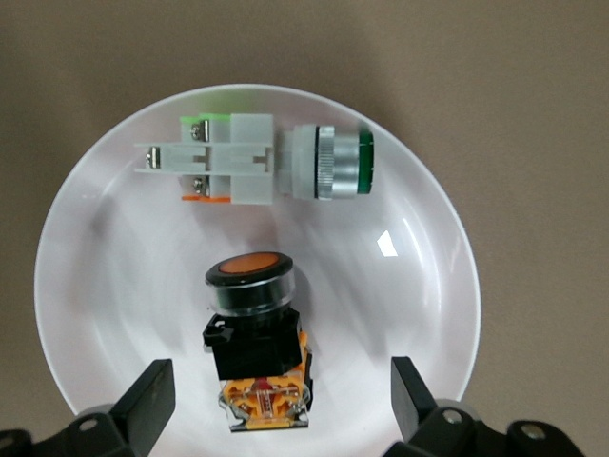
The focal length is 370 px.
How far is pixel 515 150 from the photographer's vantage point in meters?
0.150

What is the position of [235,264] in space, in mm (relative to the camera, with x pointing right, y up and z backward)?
(-29, -14, -152)

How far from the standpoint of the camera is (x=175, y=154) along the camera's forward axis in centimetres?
12.4

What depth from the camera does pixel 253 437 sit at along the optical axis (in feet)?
0.576

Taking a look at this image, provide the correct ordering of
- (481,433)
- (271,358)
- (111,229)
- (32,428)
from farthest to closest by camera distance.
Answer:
(32,428) → (111,229) → (271,358) → (481,433)

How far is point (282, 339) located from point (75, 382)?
10.3cm

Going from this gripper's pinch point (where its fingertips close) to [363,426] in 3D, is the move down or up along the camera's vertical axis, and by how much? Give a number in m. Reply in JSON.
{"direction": "down", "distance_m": 0.031}

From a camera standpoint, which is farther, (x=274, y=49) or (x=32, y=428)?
(x=32, y=428)

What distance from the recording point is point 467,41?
14.5cm

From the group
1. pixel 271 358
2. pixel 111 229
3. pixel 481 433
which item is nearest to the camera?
pixel 481 433

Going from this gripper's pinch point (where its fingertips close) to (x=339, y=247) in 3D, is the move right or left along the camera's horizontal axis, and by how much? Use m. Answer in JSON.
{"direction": "right", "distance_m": 0.025}

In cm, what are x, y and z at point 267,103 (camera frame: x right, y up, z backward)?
(-1.4, 4.7, -13.6)

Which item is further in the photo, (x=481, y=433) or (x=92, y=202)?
(x=92, y=202)

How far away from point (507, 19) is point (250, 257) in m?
0.140

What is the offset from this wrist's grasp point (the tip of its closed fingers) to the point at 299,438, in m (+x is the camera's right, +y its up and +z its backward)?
(0.007, -0.039, -0.009)

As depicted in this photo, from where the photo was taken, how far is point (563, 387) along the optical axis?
0.540ft

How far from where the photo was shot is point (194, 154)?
124 mm

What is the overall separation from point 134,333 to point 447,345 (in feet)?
0.467

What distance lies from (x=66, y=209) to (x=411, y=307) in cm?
15.2

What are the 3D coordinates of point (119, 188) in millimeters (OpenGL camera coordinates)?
(-80, 17, -156)

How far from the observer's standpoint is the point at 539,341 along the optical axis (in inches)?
6.37

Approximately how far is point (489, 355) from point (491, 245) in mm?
51

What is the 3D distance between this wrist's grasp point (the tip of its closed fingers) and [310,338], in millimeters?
17

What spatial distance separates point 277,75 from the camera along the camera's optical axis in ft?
0.500

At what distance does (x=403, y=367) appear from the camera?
0.136 m

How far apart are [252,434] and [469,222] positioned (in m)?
0.141
